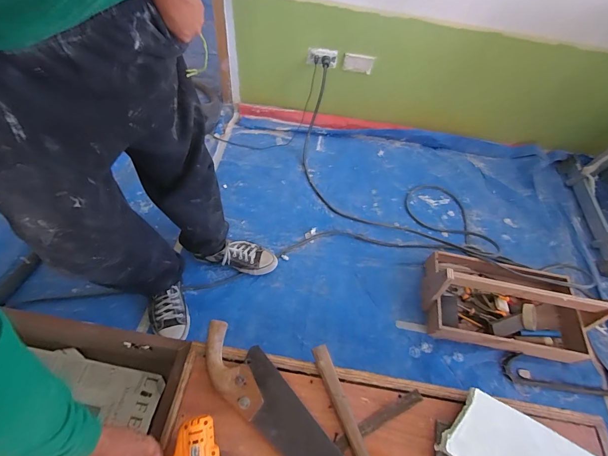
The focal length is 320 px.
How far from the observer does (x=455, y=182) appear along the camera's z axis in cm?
137.6

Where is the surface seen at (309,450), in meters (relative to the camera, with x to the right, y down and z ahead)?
(0.010, 0.374, 0.563)

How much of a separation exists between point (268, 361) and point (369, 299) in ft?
1.75

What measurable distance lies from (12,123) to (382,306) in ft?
3.27

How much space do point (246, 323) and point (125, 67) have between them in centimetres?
74.2

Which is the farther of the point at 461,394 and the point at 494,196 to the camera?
the point at 494,196

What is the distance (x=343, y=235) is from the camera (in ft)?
3.91

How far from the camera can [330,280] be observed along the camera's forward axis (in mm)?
1095

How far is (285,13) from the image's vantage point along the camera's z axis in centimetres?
121.4

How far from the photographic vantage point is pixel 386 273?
113.4 cm

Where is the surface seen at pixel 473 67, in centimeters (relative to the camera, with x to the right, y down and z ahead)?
(64.4, -61.0, 119.1)

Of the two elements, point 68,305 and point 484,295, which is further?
point 484,295

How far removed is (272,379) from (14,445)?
1.251ft

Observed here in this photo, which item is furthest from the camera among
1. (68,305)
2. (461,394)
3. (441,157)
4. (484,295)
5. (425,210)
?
(441,157)

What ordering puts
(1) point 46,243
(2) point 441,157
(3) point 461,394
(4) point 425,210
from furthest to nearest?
(2) point 441,157 → (4) point 425,210 → (3) point 461,394 → (1) point 46,243

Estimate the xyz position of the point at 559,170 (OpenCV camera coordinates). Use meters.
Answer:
(1.183, -0.268, 1.471)

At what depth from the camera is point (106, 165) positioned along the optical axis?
52.5 cm

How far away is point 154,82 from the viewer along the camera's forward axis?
0.57 metres

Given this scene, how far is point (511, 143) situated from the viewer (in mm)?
1444

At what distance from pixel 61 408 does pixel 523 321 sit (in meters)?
1.15

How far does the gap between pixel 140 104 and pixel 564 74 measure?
1395 millimetres

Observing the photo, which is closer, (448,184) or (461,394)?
(461,394)

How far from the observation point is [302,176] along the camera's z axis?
52.25 inches
